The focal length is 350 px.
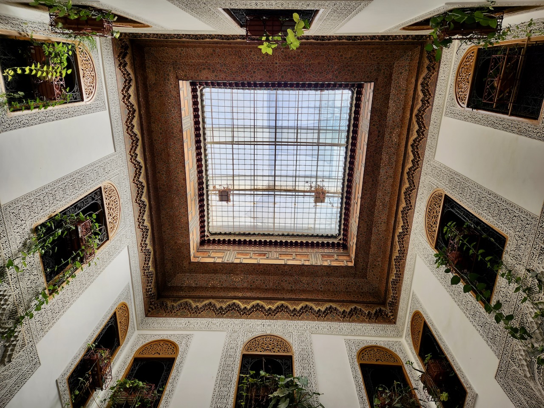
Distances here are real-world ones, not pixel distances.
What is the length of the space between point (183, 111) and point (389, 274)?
3.42 metres

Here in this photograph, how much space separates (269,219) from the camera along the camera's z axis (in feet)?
17.4

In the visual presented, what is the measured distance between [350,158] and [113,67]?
3.01 m

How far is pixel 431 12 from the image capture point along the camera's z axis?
7.64ft

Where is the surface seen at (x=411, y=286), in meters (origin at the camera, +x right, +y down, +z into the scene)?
(1.71, 1.02, 4.25)

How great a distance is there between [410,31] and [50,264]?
12.6ft

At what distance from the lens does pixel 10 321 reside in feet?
7.93

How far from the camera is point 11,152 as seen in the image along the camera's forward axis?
231 centimetres

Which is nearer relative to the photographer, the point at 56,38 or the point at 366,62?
the point at 56,38

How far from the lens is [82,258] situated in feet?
10.5

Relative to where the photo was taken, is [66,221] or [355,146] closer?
[66,221]

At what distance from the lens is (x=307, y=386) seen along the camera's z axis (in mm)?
3773

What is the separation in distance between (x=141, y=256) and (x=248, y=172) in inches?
71.6

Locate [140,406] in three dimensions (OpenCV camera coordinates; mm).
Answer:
(-1417, 2186, 3727)

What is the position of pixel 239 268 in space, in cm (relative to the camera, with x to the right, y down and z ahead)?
(-47, 93, 502)

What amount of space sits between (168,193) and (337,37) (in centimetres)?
278

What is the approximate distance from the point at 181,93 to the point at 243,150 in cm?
110

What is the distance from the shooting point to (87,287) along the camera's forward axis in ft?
11.1

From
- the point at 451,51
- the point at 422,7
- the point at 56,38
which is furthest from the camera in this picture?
the point at 451,51

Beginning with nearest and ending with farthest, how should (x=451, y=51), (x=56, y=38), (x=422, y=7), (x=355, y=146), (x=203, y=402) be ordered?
(x=422, y=7)
(x=56, y=38)
(x=451, y=51)
(x=203, y=402)
(x=355, y=146)

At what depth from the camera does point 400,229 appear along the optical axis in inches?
172

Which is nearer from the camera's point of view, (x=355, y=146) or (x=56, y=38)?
(x=56, y=38)

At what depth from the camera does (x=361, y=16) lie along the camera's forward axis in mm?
2617
